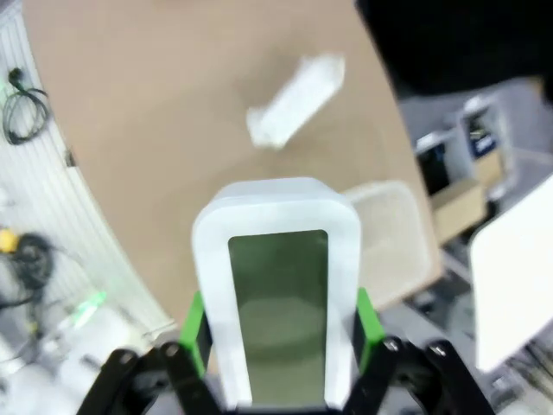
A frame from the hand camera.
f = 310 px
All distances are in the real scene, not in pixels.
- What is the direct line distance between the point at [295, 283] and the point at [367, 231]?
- roughly 522 millimeters
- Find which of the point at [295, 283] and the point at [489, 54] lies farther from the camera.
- That would be the point at [489, 54].
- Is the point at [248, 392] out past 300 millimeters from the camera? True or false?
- False
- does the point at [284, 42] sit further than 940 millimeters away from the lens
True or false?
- False
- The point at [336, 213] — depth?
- 112 millimeters.
